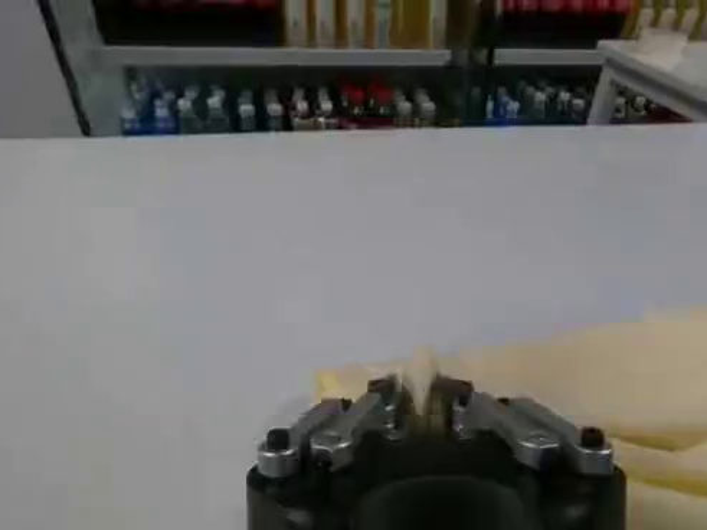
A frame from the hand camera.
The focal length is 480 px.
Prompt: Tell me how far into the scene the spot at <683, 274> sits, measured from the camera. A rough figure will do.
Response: 36 centimeters.

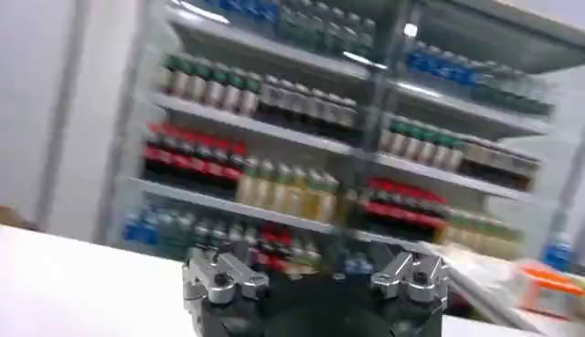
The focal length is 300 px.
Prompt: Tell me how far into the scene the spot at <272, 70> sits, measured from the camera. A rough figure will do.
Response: 155 centimeters.

